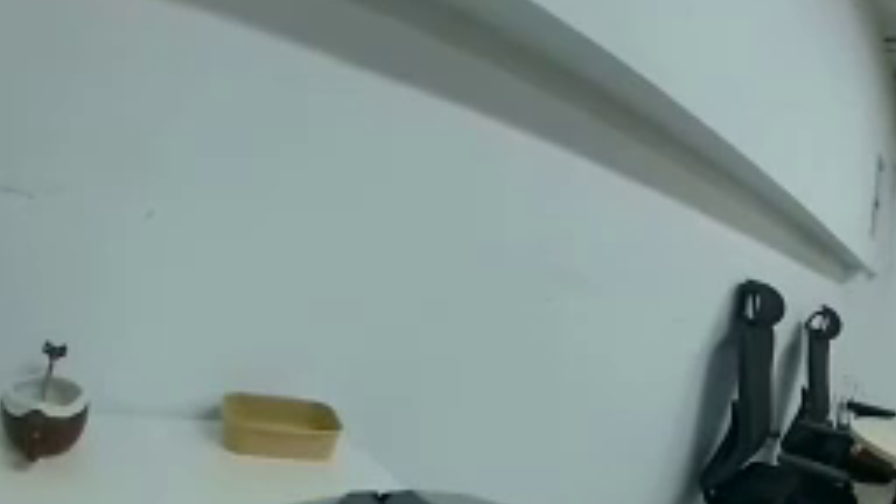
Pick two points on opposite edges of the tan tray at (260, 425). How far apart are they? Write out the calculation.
Real size ≈ 15.6 cm
Opposite edges: (223, 421), (338, 434)
Size in pixels = √((338 - 223)² + (434 - 421)²) = 116 px
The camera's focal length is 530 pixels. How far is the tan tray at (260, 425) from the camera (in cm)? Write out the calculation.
Distance from the camera = focal length × real size / size in pixels = 530 × 15.6 / 116 = 71.3 cm
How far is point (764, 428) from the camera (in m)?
1.617
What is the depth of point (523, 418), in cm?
113.3
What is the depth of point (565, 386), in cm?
120.1
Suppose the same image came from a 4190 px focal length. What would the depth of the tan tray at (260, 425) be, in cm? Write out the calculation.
Distance from the camera = focal length × real size / size in pixels = 4190 × 15.6 / 116 = 563.5 cm
